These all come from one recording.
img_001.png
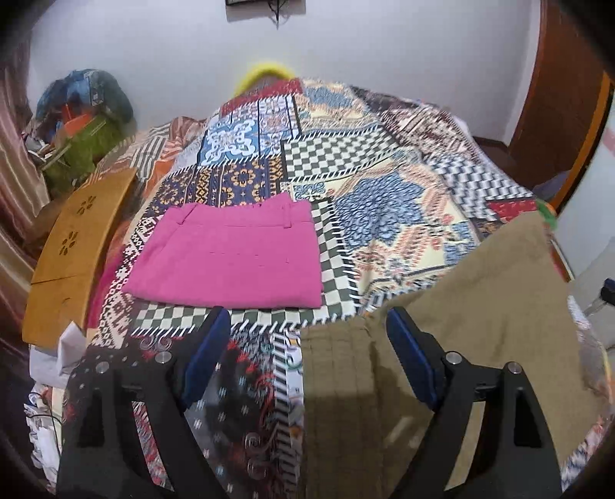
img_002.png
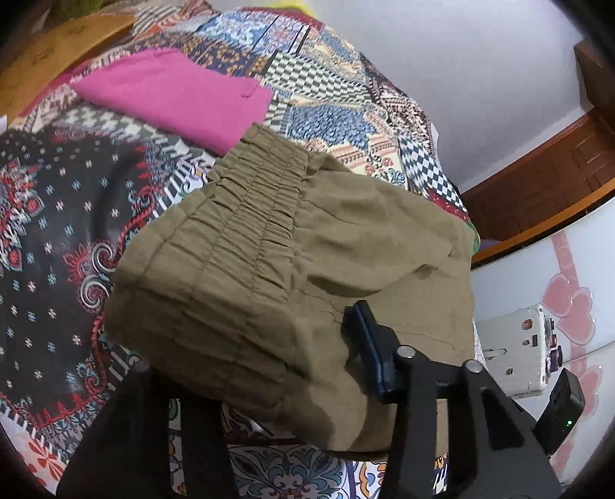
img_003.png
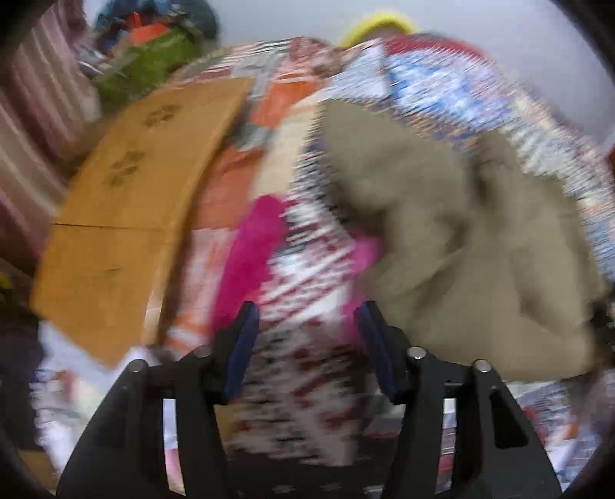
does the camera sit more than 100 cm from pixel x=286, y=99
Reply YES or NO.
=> NO
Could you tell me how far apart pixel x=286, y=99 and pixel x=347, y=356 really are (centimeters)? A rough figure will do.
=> 51 cm
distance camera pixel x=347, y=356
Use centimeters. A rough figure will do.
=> 13 cm
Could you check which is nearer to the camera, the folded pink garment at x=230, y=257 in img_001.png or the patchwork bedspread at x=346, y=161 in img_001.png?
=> The folded pink garment
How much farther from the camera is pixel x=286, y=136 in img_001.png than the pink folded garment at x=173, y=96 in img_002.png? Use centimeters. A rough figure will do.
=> 25 cm
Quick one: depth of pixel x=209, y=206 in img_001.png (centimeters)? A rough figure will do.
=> 33 cm
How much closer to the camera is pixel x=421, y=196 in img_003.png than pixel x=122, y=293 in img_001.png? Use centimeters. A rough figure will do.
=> 12 cm
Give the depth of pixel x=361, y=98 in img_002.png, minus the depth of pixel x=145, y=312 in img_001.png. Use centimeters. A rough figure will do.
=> 14 cm
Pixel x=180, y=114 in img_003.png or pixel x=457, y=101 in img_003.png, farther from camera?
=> Pixel x=180, y=114 in img_003.png
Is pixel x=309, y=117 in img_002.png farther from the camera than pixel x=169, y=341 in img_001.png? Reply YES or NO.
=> YES
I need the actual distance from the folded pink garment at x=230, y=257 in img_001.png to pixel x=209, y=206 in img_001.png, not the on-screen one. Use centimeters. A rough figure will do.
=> 11 cm
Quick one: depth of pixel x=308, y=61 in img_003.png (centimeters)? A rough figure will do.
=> 48 cm
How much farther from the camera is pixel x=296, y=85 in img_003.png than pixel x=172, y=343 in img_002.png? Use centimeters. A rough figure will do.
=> 40 cm
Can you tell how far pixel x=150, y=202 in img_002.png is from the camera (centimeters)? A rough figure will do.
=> 14 cm
